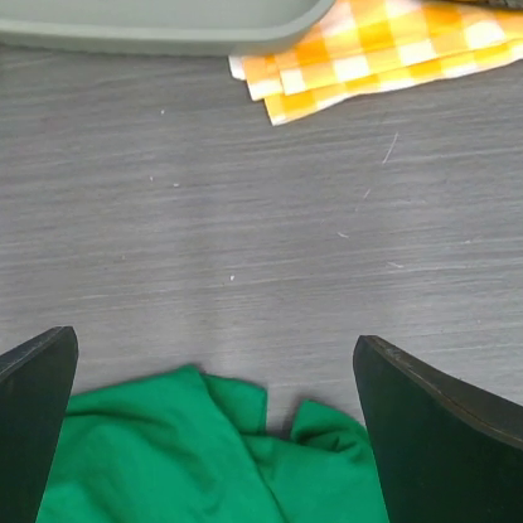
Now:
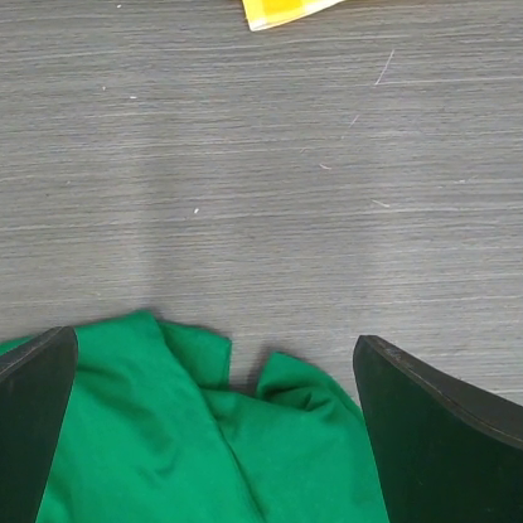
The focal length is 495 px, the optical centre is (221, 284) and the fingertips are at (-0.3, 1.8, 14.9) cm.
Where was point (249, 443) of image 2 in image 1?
[286, 483]
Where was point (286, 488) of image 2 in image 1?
out of view
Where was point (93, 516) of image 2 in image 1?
out of view
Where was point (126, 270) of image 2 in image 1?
[173, 331]
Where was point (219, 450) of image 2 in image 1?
[259, 490]
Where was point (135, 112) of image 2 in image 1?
[178, 197]
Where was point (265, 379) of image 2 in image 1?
[298, 425]
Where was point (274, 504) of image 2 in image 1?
out of view
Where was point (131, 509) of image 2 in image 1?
out of view
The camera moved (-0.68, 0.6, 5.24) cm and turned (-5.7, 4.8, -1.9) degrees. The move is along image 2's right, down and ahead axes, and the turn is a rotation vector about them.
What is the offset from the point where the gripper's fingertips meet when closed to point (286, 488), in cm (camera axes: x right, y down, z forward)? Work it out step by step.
Same point in image 1: out of view, so can't triangulate
Depth: about 34.1 cm
Right of the camera = (x - centre x) * depth / focal length = (286 - 221) * 34.1 / 495 = 4.5 cm
Down from the camera = (y - centre y) * depth / focal length = (488 - 284) * 34.1 / 495 = 14.1 cm
From the fingertips = (right, down, depth) - fingertips = (4.5, 14.1, 34.1) - (-0.3, 1.8, 14.9) = (4.8, 12.3, 19.2) cm
Between the fingers? no
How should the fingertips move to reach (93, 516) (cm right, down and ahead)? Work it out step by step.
Same point in image 1: out of view, so can't triangulate
Depth: about 35.1 cm
Right of the camera: about -9.1 cm
Down from the camera: about 16.6 cm
From the fingertips = (right, down, depth) - fingertips = (-9.1, 16.6, 35.1) - (-0.3, 1.8, 14.9) = (-8.8, 14.8, 20.2) cm
Between the fingers? no
